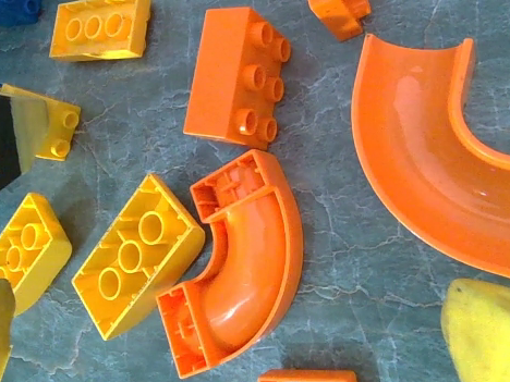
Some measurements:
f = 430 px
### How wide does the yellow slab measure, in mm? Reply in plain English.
I'd put it at 36 mm.

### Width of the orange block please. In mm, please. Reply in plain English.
Roughly 36 mm.

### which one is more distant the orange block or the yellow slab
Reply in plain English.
Looks like the yellow slab.

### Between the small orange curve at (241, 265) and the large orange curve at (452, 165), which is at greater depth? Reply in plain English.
The small orange curve, it's more distant.

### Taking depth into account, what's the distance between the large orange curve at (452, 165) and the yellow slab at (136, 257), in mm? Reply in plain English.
I'd say 124 mm.

